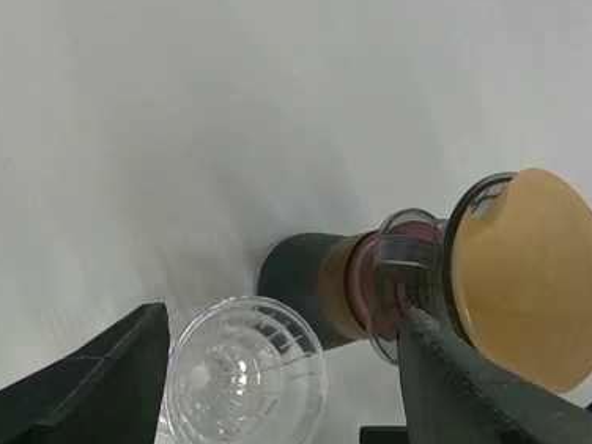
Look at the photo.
jaw tips to the coffee filter at (536, 277) forward along the gripper's pointing direction: 3.8 inches
the coffee filter at (536, 277) horizontal side vs hand: Right
